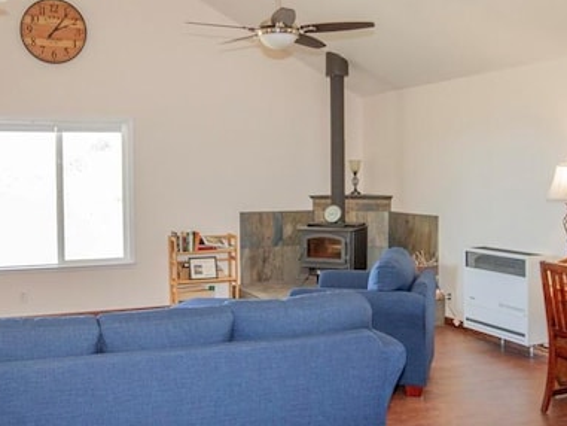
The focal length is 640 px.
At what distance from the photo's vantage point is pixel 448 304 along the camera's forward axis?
22.5 ft

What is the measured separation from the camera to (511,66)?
5897 mm

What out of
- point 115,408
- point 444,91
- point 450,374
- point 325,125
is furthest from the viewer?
point 325,125

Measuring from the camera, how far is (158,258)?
7428 millimetres

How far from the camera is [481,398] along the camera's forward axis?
14.7ft

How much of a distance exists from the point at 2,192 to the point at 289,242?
338 centimetres

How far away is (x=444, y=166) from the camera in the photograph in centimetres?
688

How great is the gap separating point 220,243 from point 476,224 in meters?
2.94

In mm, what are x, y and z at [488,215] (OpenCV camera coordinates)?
(1989, 19, 6242)

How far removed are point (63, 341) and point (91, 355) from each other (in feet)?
0.43

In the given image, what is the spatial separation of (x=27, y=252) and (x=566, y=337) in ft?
17.8

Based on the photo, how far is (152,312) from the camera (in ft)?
9.90

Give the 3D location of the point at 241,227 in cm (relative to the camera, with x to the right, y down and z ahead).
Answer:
(-51, 17, 779)

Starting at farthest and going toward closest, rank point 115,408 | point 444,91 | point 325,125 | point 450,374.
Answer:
1. point 325,125
2. point 444,91
3. point 450,374
4. point 115,408

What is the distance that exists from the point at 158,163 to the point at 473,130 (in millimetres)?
3497

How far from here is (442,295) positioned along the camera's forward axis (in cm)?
671

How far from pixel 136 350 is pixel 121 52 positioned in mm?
5133

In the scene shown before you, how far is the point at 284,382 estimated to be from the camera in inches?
116

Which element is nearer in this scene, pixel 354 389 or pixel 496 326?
pixel 354 389

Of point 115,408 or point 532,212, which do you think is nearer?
point 115,408

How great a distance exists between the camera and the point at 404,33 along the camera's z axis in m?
6.17

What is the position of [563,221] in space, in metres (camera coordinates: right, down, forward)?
(2.35, 0.07, 5.42)

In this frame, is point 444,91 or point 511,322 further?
point 444,91
